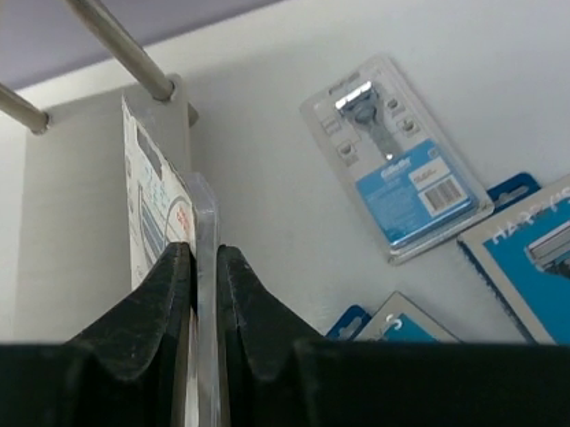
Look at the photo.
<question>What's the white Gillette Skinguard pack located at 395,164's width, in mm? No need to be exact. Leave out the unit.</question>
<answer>101</answer>
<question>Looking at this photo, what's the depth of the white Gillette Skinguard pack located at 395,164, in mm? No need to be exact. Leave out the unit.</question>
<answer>495</answer>
